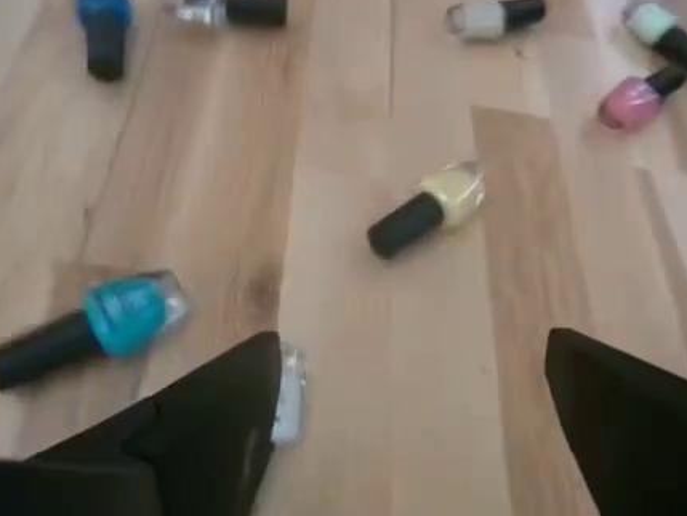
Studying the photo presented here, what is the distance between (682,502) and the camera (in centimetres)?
6.5

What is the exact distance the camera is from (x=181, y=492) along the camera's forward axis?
6.3cm

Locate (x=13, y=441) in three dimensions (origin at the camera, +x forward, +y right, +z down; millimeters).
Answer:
(169, -104, 58)

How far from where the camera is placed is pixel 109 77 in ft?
0.789

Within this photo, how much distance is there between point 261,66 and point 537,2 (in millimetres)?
171

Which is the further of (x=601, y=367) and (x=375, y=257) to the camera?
(x=375, y=257)

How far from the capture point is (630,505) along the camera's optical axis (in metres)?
0.076

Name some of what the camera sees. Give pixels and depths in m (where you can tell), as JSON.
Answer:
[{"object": "clear bottle", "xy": [285, 396]}, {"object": "teal bottle", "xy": [98, 326], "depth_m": 0.173}]

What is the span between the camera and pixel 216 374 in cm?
8.3

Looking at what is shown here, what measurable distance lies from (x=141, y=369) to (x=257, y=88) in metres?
0.143

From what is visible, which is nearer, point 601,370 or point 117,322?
point 601,370

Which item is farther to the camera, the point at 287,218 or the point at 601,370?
the point at 287,218

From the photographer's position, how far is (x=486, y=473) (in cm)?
18.4

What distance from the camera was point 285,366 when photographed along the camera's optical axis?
0.190 m

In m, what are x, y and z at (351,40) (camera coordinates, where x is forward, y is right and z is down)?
(0.283, 0.005, -0.119)

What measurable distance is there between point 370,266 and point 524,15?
0.193m

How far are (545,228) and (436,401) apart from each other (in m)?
0.103

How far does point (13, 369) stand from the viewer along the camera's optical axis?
0.167m
